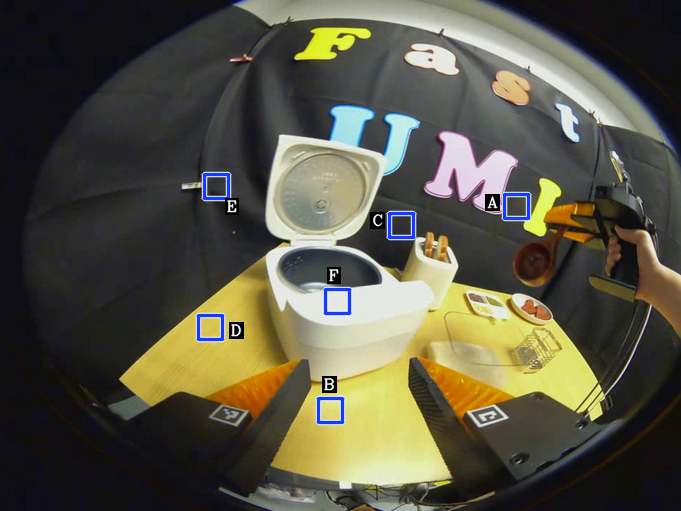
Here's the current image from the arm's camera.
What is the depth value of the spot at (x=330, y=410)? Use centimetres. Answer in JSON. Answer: {"value_cm": 27.5}
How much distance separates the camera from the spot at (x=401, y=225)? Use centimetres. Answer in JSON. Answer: {"value_cm": 80.2}
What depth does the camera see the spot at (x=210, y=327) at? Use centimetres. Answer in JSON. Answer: {"value_cm": 39.8}
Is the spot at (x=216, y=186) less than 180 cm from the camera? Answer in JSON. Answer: {"value": true}
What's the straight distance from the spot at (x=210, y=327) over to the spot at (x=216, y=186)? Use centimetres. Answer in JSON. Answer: {"value_cm": 67.5}
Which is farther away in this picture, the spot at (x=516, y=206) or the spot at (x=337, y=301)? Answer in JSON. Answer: {"value": "spot at (x=516, y=206)"}
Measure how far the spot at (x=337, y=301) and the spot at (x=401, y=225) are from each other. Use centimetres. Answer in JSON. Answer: {"value_cm": 60.5}
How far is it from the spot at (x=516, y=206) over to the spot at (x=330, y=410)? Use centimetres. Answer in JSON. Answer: {"value_cm": 97.3}
